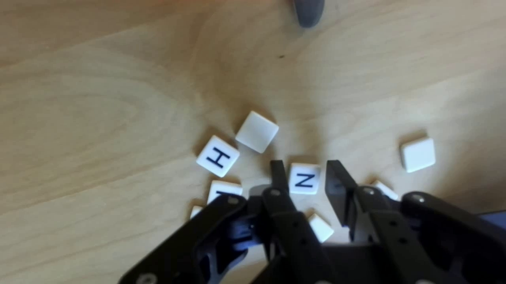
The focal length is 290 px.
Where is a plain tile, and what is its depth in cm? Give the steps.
Position in the image: (257, 131)
Endpoints: (242, 124), (271, 141)
Apparent size = sqrt((271 - 242)^2 + (141 - 124)^2) = 34 px
Real size: about 1.9 cm
Distance from the camera = focal length * real size / apparent size = 290 * 1.9 / 34 = 16.2 cm
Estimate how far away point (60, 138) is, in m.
0.156
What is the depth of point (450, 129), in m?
0.177
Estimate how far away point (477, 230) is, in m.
0.100
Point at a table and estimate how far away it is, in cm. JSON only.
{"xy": [99, 118], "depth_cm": 15.5}
